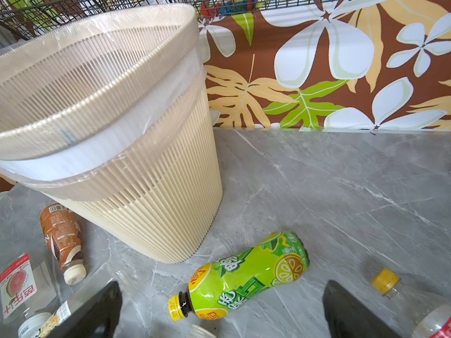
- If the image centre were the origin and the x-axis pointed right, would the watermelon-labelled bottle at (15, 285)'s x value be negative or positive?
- negative
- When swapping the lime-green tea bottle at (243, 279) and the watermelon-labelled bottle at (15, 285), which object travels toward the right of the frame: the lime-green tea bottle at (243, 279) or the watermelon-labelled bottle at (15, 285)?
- the watermelon-labelled bottle
